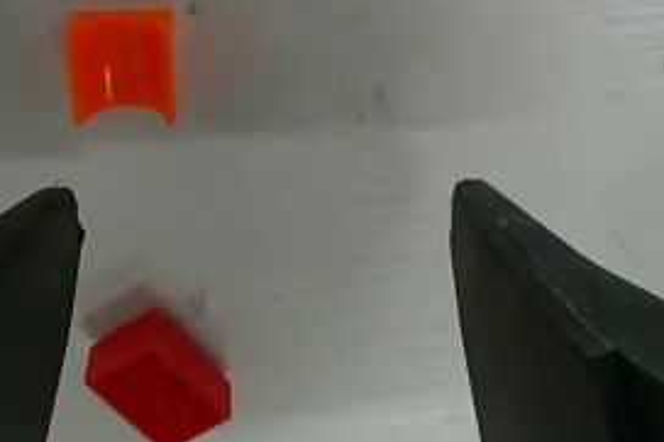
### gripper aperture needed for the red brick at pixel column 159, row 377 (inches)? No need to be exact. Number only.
1

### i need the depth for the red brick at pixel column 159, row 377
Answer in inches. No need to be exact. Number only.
7

